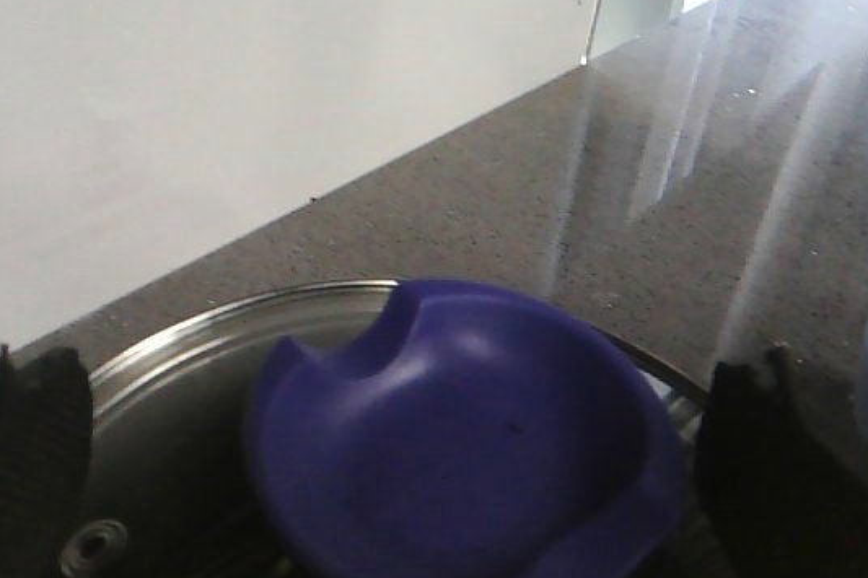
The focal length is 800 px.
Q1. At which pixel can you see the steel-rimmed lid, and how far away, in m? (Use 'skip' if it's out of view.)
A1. [192, 365], 0.19 metres

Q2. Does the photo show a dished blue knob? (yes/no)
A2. Yes.

